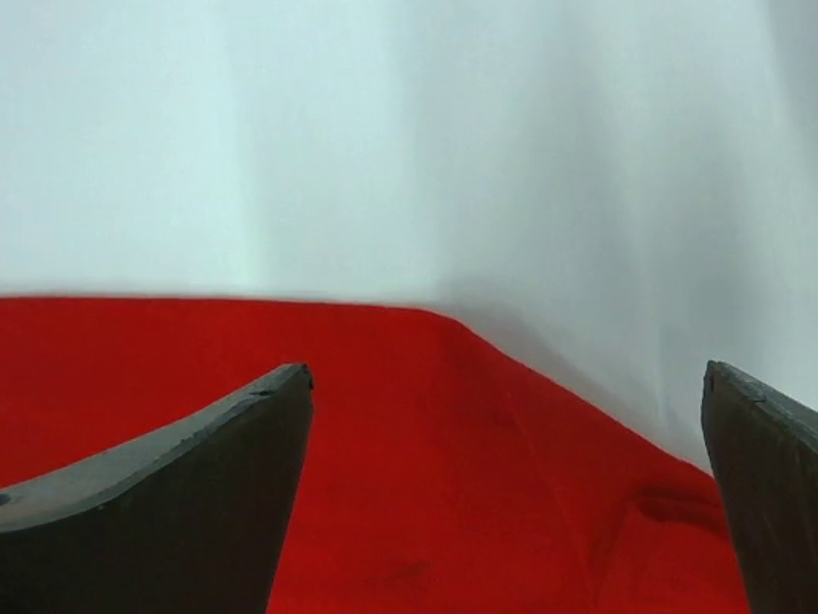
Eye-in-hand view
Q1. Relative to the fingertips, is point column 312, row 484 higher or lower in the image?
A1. lower

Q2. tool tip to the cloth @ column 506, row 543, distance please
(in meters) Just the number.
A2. 0.074

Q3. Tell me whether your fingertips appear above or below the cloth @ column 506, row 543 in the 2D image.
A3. above

